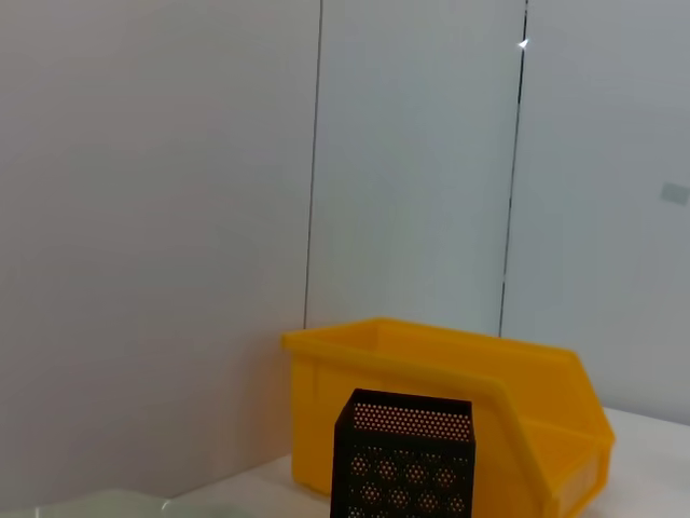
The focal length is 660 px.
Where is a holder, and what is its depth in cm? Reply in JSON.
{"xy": [404, 459], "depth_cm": 33.2}
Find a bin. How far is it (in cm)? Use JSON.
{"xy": [431, 368], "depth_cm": 42.7}
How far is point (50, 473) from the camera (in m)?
0.399
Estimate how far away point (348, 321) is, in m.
0.633
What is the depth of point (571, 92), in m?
0.832
